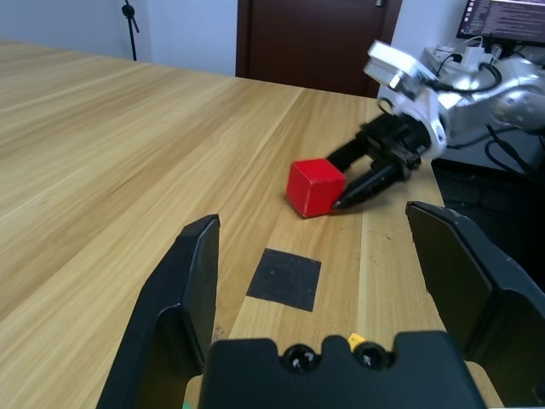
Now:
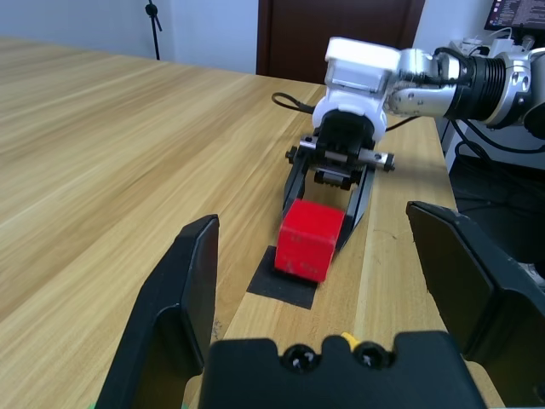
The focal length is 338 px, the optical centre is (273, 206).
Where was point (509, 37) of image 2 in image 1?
[480, 46]
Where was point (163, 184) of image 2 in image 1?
[152, 187]
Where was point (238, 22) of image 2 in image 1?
[217, 25]
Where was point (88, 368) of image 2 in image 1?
[83, 382]
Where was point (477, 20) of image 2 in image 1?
[449, 29]
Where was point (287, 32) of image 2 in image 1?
[266, 36]
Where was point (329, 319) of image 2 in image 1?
[332, 320]
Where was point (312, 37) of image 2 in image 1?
[292, 42]
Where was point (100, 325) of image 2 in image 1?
[95, 335]
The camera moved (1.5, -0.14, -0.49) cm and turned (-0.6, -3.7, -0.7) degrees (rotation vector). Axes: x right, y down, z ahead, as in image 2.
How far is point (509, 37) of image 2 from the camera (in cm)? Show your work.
In image 1: (480, 46)
Lens distortion: small
Without the rotation = (480, 46) rotated by (0.6, 3.7, 0.7) degrees = (515, 37)
Shift in x = 515 - 509 = 6 px, too small to triangulate
Depth: about 137.2 cm
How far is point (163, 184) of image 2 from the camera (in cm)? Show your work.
In image 1: (152, 187)
Lens distortion: small
Without the rotation = (152, 187) rotated by (0.6, 3.7, 0.7) degrees = (176, 183)
Shift in x = 176 - 163 = 13 px
Pixels from centre = 176 - 273 = -97 px
Depth = (focal length * move right - pixels from centre * move ahead) / shift = (338 * 1.5 - (-97) * (-0.49)) / 13 = (507 - 47.53) / 13 = 459.47 / 13 = 35.3 cm
